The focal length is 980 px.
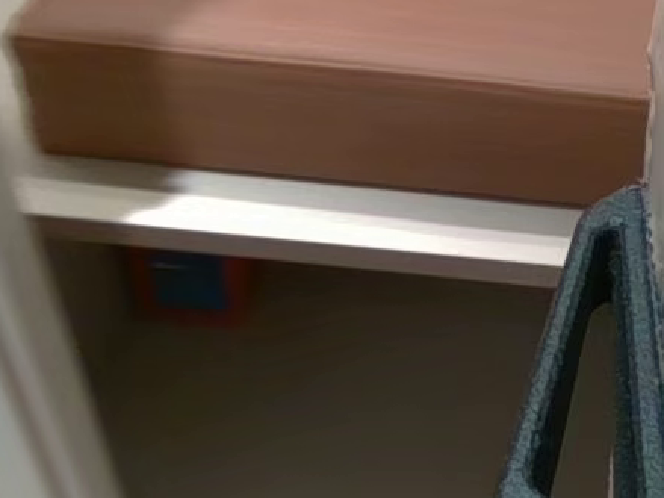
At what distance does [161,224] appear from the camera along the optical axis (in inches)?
24.43

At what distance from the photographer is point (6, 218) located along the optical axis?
0.56 m

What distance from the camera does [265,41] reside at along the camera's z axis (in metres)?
0.60

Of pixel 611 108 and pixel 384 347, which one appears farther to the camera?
pixel 384 347

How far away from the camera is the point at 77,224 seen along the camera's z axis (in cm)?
63.4

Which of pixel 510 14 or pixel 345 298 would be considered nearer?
pixel 510 14

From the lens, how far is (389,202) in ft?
2.04

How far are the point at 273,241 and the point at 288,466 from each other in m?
0.36

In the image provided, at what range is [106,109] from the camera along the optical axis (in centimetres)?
64.1

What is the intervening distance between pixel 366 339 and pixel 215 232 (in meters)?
0.41

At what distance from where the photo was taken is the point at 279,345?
100.6 centimetres

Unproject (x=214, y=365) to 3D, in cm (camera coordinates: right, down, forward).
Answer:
(-10.9, 11.5, 99.5)

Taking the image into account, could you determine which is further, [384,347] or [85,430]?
[384,347]

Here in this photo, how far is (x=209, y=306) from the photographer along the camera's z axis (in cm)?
101.9

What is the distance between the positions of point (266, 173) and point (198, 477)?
1.211ft

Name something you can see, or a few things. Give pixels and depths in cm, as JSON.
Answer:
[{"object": "cushion", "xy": [434, 14], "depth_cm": 61.3}]

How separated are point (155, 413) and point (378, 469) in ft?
0.71

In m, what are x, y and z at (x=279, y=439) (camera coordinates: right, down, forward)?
(-0.045, 0.176, 0.925)
